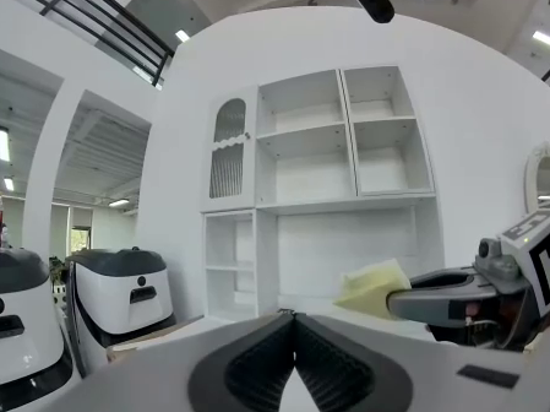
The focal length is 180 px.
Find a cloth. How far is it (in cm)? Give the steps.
Position in the image: (374, 286)
Endpoints: (343, 277), (397, 291)
Size in the image = √((397 - 343)² + (291 - 277)²) = 56 px
Real size ≈ 6.0 cm
Distance from the camera = focal length × real size / size in the image = 180 × 6.0 / 56 = 19.3 cm
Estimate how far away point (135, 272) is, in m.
0.786
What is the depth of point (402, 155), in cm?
80.2
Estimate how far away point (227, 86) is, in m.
1.202
